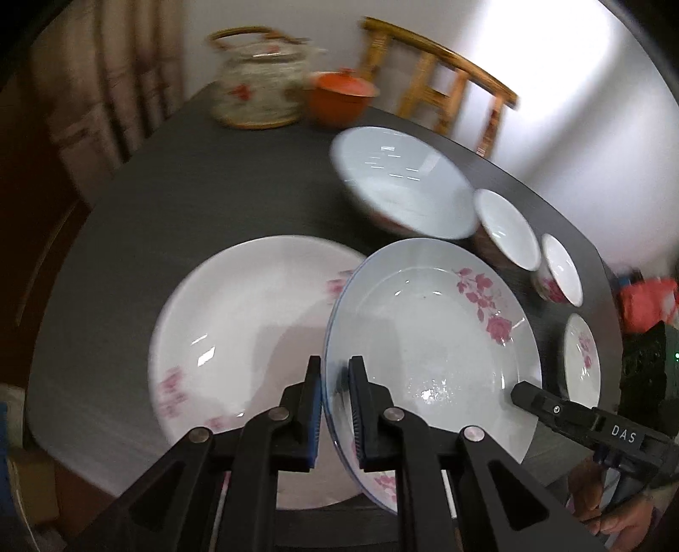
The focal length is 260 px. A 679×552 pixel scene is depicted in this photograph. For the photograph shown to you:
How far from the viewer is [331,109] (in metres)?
0.268

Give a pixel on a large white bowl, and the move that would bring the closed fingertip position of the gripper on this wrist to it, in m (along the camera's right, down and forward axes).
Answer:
(403, 187), offset (0.078, -0.156, 0.142)

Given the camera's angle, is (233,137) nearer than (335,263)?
No

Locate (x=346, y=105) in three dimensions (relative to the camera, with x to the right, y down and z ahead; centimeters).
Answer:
(1.3, -23.1, 25.9)

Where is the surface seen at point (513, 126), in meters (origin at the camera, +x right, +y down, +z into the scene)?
(0.474, -0.444, 0.464)

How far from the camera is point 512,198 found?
1.318 feet

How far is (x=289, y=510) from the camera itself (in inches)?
5.38

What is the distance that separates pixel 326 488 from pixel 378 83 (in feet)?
2.372

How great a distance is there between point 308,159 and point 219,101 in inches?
5.88

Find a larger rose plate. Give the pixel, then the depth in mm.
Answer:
(242, 339), 159 mm

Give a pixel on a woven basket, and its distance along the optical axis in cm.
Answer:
(258, 80), 21.2 cm

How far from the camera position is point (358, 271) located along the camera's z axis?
5.40 inches

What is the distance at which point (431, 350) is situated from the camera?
16.3 centimetres

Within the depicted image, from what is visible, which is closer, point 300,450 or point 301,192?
point 300,450

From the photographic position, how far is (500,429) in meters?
0.150

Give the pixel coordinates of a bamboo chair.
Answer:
(442, 80)

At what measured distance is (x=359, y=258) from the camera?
18.5 cm

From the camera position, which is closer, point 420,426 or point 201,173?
point 420,426

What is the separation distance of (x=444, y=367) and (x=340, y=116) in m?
0.309

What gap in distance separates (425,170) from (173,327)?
0.284 metres

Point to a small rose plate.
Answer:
(582, 356)

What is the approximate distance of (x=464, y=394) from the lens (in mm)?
160

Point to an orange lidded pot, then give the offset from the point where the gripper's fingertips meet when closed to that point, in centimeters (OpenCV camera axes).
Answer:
(339, 94), offset (0.5, -27.3, 11.6)
